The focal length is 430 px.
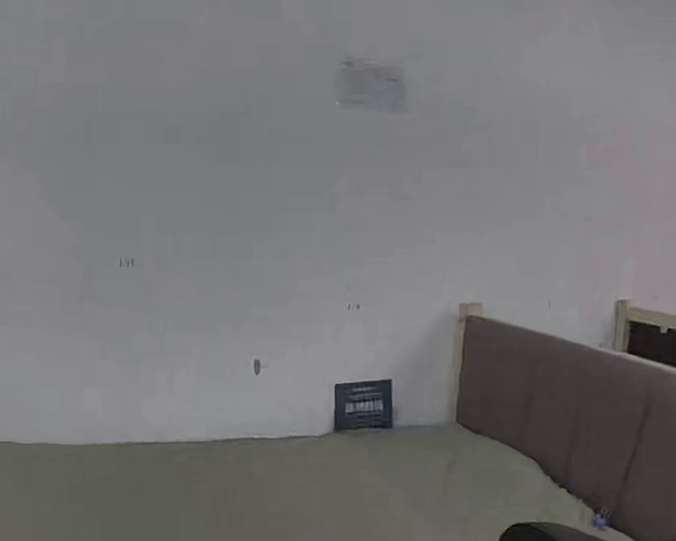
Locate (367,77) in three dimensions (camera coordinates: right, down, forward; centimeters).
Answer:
(10.2, -55.8, 119.6)

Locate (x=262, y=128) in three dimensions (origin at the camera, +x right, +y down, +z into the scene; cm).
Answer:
(-19.0, -38.0, 111.1)

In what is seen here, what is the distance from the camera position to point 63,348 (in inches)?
37.89

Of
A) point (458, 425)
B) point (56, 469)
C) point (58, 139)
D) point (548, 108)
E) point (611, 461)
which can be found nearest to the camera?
point (611, 461)

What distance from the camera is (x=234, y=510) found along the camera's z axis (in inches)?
28.07

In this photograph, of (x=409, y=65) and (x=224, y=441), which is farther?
(x=409, y=65)

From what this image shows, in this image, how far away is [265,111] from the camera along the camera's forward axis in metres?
1.111

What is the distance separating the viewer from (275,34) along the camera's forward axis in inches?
43.67

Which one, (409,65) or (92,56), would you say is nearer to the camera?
(92,56)

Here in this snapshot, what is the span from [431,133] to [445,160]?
92 millimetres

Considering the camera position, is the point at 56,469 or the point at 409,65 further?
the point at 409,65

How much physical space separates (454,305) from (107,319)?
0.995m

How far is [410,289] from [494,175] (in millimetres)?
471

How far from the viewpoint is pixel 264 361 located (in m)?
1.136

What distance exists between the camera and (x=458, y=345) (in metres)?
1.266

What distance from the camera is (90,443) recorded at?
0.978 meters

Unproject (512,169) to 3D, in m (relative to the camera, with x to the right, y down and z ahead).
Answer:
(0.577, -0.335, 1.356)

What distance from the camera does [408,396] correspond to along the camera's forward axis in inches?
49.97

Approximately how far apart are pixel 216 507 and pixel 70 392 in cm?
56.3

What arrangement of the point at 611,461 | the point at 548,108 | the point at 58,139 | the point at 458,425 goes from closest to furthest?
the point at 611,461 < the point at 58,139 < the point at 458,425 < the point at 548,108

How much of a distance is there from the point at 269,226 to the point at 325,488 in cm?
66.1

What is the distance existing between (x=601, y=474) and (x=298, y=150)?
3.359 ft

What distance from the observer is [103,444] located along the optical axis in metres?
0.958
